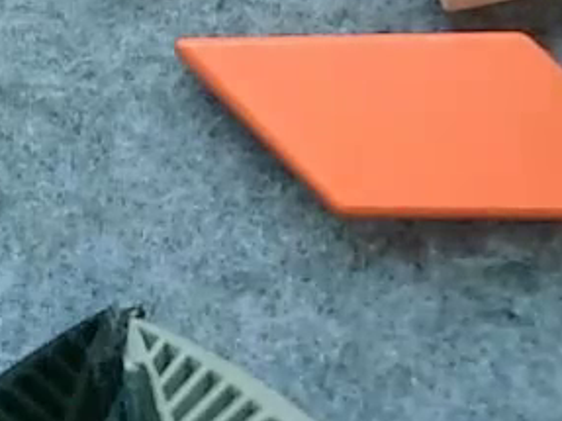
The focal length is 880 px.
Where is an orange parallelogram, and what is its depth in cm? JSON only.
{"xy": [439, 124], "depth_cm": 12.0}
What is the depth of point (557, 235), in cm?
12.6
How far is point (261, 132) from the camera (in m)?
0.12
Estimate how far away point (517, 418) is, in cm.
12.6
